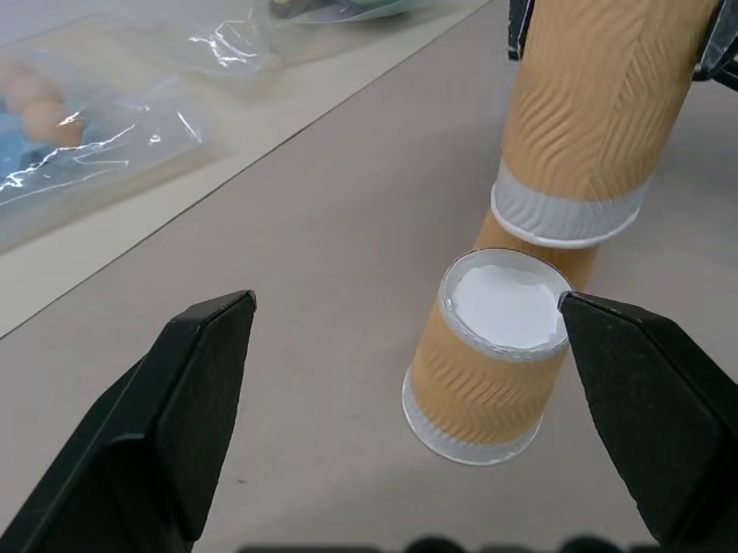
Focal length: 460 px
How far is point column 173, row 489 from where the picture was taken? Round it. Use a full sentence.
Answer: From where the picture was taken, point column 173, row 489 is about 0.06 m away.
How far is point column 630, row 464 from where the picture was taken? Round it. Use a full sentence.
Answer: From where the picture was taken, point column 630, row 464 is about 0.08 m away.
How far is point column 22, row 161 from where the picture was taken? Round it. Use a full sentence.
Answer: From where the picture was taken, point column 22, row 161 is about 0.32 m away.
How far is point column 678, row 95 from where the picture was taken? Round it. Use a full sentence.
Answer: From where the picture was taken, point column 678, row 95 is about 0.13 m away.
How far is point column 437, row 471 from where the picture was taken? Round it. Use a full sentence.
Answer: From where the picture was taken, point column 437, row 471 is about 0.21 m away.
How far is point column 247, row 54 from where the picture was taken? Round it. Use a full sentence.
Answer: From where the picture was taken, point column 247, row 54 is about 0.40 m away.
